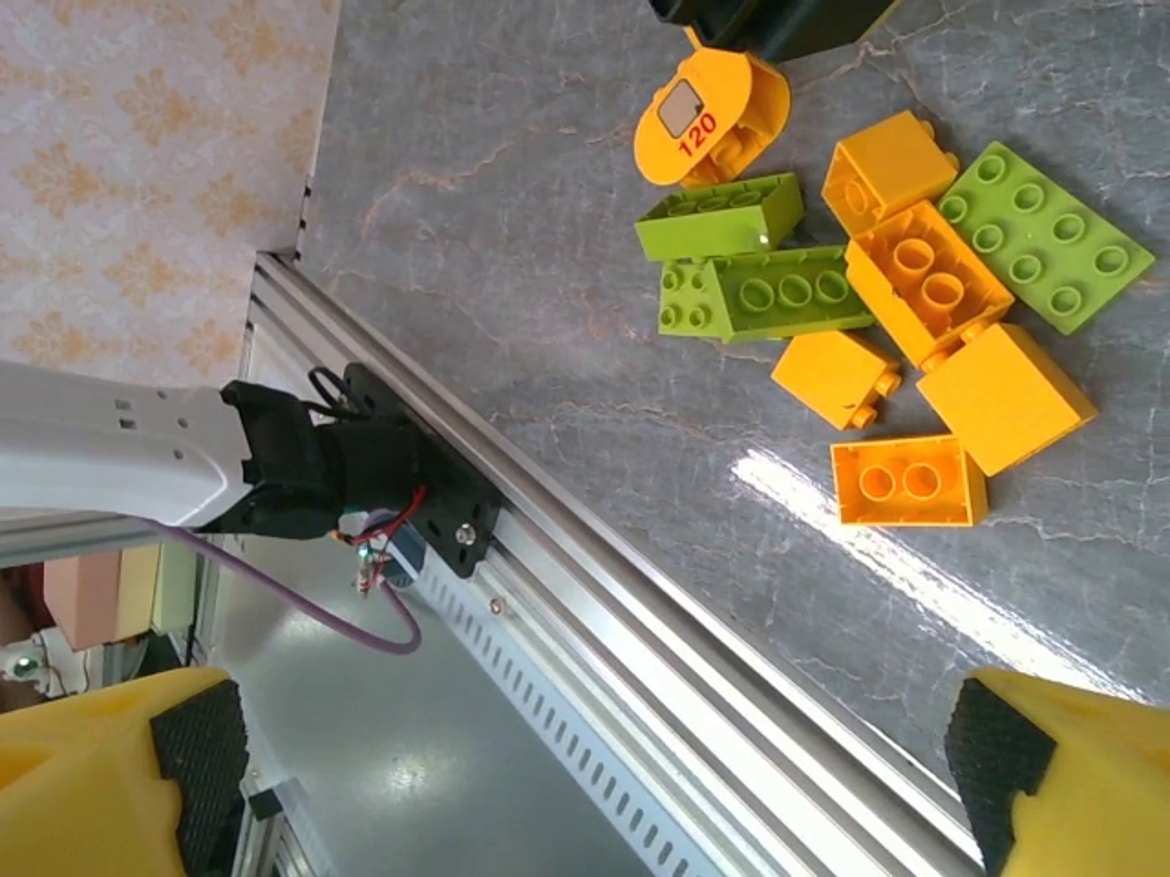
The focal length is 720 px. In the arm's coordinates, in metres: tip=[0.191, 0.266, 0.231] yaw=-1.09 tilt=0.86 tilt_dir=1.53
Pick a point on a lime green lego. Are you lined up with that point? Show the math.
Lime green lego: pixel (1046, 245)
Spot straight below the gripper: (1035, 505)
Error right in the picture ~ 0.003 m
Error up in the picture ~ 0.088 m
Picture right, in the arm's axes = (cos(yaw), sin(yaw)) = (cos(-1.09), sin(-1.09)) = (0.462, -0.887)
Picture up, in the arm's axes = (-sin(yaw), cos(yaw)) = (0.887, 0.462)
Move = error right * picture right + error up * picture up = 0.003 * (0.462, -0.887) + 0.088 * (0.887, 0.462) = (0.079, 0.038) m
Target = tip + move = (0.191, 0.266) + (0.079, 0.038) = (0.270, 0.304) m
Distance to move = sqrt(0.079**2 + 0.038**2) = 0.088 m
Lined up (within 0.02 m)? 0.088 >= 0.02, so no
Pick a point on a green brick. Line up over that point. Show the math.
Green brick: pixel (757, 296)
Spot straight below the gripper: (1035, 505)
Error right in the picture ~ -0.084 m
Error up in the picture ~ 0.075 m
Picture right, in the arm's axes = (cos(yaw), sin(yaw)) = (cos(-1.09), sin(-1.09)) = (0.462, -0.887)
Picture up, in the arm's axes = (-sin(yaw), cos(yaw)) = (0.887, 0.462)
Move = error right * picture right + error up * picture up = -0.084 * (0.462, -0.887) + 0.075 * (0.887, 0.462) = (0.028, 0.109) m
Target = tip + move = (0.191, 0.266) + (0.028, 0.109) = (0.219, 0.375) m
Distance to move = sqrt(0.028**2 + 0.109**2) = 0.113 m
Lined up before the move (within 0.02 m)? 0.113 >= 0.02, so no
